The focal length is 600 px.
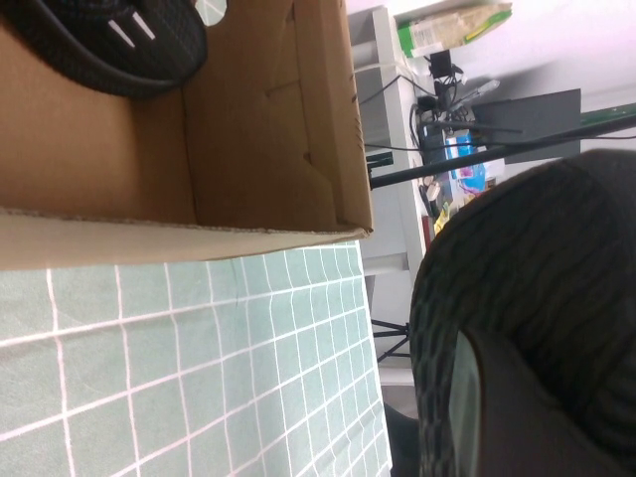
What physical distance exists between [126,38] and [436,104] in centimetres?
116.3

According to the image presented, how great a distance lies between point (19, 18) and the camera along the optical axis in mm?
261

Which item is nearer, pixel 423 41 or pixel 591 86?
pixel 423 41

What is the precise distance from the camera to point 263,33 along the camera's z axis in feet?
1.232

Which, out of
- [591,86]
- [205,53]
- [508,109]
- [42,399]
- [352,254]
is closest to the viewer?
[42,399]

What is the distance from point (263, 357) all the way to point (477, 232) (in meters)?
0.343

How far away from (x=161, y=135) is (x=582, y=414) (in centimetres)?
31.5

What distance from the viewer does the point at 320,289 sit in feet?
1.924

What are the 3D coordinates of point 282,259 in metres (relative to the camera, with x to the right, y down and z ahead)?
(-0.027, 0.011, 0.513)

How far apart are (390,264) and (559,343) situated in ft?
3.469

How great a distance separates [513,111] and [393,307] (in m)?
0.829

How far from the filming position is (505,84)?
5.485 feet

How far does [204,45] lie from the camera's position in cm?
34.7

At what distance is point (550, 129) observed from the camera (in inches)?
62.70

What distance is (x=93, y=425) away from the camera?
0.961 feet

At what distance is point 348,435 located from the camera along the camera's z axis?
60.3 centimetres

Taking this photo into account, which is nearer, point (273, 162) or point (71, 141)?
point (71, 141)

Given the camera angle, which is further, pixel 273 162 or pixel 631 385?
pixel 273 162

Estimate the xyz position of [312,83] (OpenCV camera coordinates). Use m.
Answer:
(-0.001, -0.099, 0.364)

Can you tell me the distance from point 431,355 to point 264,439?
0.329 m

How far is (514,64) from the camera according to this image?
1.524 m

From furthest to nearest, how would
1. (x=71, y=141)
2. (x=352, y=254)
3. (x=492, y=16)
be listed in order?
(x=492, y=16), (x=352, y=254), (x=71, y=141)

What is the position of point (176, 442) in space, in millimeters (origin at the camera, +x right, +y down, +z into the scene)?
(-80, 113, 349)
